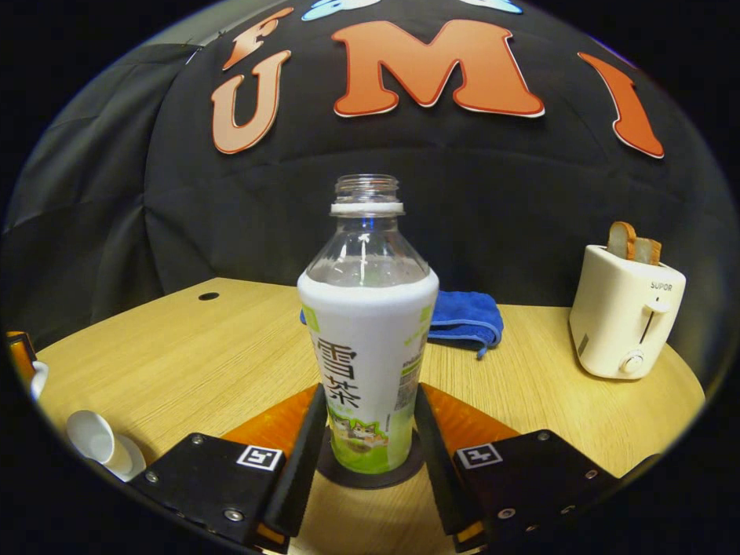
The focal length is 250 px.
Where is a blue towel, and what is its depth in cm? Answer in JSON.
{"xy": [468, 320], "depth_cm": 30.0}
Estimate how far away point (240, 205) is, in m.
0.497
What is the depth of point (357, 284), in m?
0.081
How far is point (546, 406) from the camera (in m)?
0.179
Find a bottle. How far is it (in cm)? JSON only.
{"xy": [366, 281], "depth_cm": 8.2}
